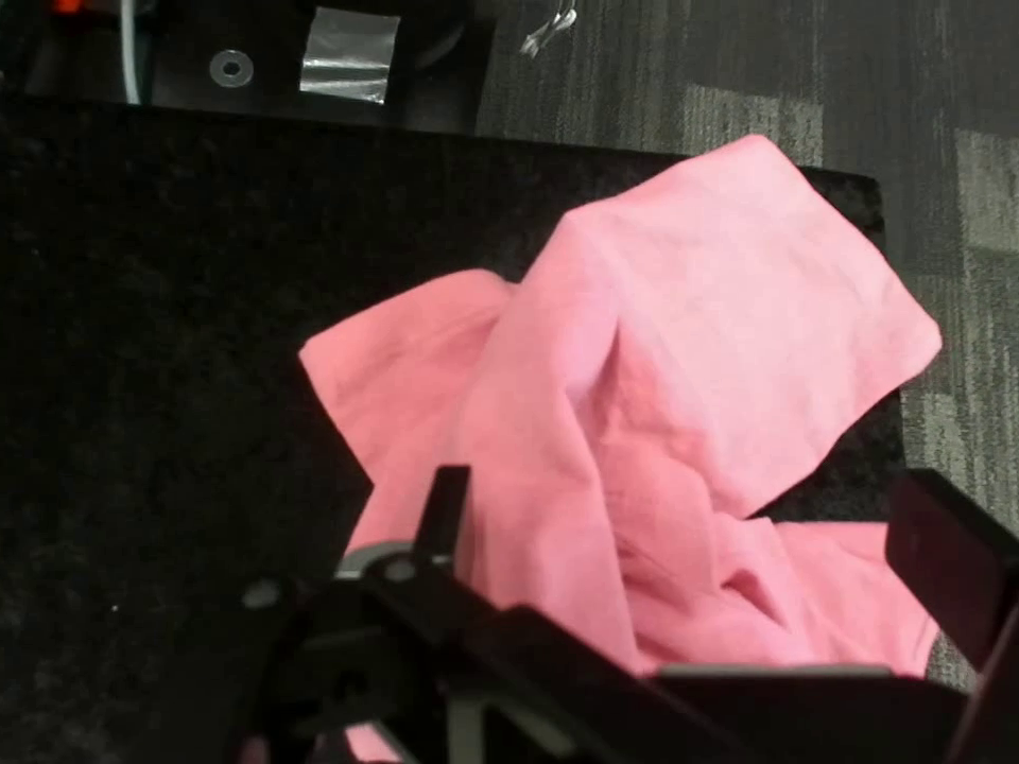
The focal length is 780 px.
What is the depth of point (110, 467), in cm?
23.2
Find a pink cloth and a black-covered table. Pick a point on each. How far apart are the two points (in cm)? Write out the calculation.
Pink cloth: pixel (672, 393), depth ≈ 23.1 cm
Black-covered table: pixel (119, 372), depth ≈ 23.8 cm
Difference across the image ≈ 16.8 cm
Depth difference = 23.8 − 23.1 = 0.7 cm
Total distance = √(difference across the image² + depth difference²) = √(16.8² + 0.7²) = 16.8 cm
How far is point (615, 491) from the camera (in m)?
0.221
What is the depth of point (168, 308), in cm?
24.4
